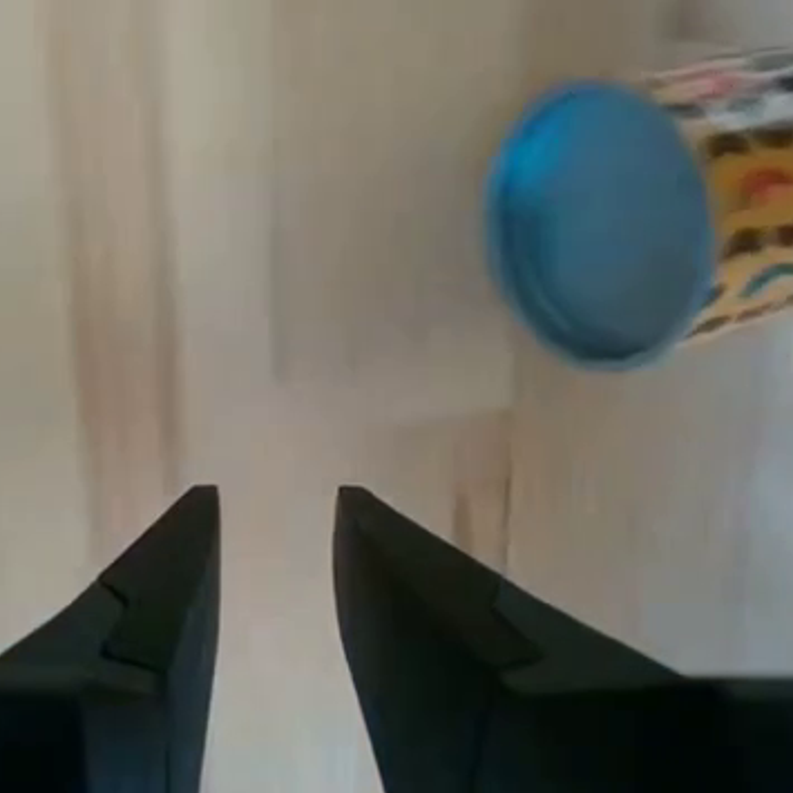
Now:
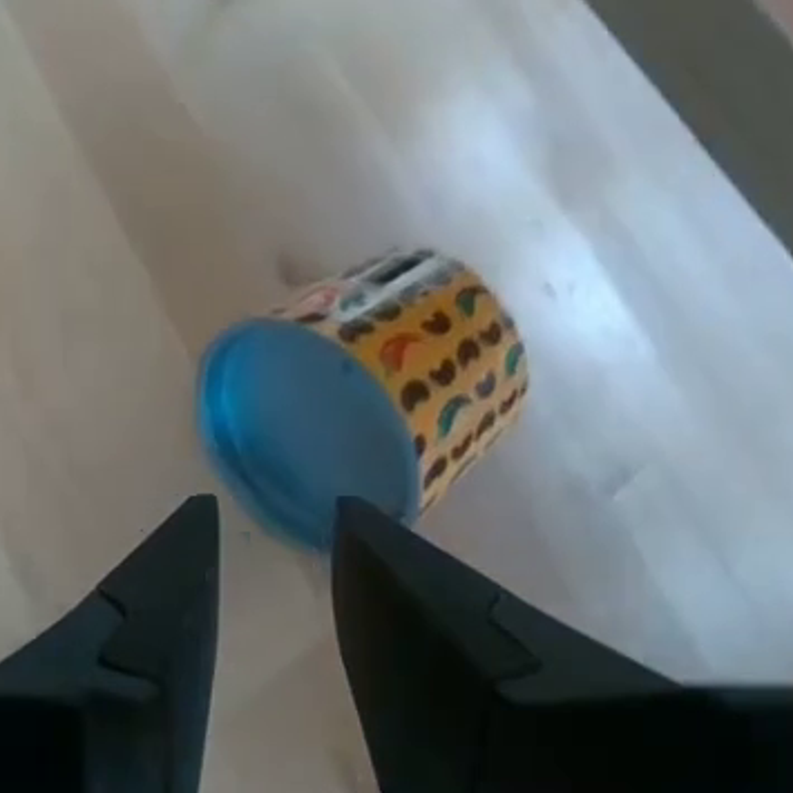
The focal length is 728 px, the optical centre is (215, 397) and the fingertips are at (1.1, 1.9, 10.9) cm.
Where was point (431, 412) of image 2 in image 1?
[749, 267]
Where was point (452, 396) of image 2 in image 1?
[784, 260]
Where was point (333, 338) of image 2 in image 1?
[692, 143]
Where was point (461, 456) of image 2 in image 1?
[745, 320]
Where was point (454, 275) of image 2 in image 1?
out of view
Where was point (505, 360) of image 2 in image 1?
out of view
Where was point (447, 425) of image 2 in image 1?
[756, 286]
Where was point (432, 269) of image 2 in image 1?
out of view
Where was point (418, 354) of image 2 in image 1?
[779, 199]
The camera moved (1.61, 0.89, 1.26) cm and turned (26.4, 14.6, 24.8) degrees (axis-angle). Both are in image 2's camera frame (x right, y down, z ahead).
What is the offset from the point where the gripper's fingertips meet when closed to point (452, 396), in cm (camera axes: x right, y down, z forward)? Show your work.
Match in image 1: (784, 260)
Lens distortion: too large to triangulate
Estimated depth: about 16.1 cm
Right of the camera = (x - centre x) * depth / focal length = (452 - 215) * 16.1 / 728 = 5.2 cm
Down from the camera = (y - centre y) * depth / focal length = (396 - 397) * 16.1 / 728 = 0.0 cm
Offset = (right, down, depth) - fingertips = (5.2, 0.0, 16.1) - (1.1, 1.9, 10.9) = (4.1, -1.9, 5.2) cm
Would closing now pinch that exact spot? no
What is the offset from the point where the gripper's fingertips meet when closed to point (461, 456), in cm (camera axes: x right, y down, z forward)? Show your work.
Match in image 1: (745, 320)
Lens distortion: too large to triangulate
Estimated depth: about 16.9 cm
Right of the camera = (x - centre x) * depth / focal length = (461 - 215) * 16.9 / 728 = 5.7 cm
Down from the camera = (y - centre y) * depth / focal length = (456 - 397) * 16.9 / 728 = 1.4 cm
Offset = (right, down, depth) - fingertips = (5.7, 1.4, 16.9) - (1.1, 1.9, 10.9) = (4.6, -0.5, 6.0) cm
Would closing now pinch that exact spot? no
